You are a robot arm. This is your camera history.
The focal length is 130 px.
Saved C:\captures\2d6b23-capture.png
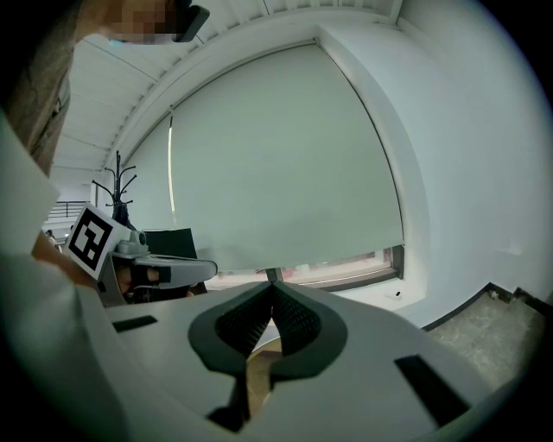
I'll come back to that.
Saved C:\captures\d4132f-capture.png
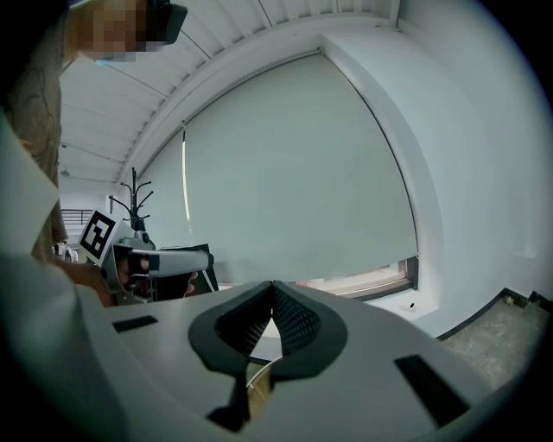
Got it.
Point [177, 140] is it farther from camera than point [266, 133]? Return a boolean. True
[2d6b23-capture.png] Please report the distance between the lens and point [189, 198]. ~988mm.
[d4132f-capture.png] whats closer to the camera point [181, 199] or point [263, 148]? Point [263, 148].
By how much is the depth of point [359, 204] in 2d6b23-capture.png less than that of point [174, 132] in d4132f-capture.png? 639mm.
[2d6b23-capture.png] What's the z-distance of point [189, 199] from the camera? ~989mm.
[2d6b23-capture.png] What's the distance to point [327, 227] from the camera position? ~724mm.
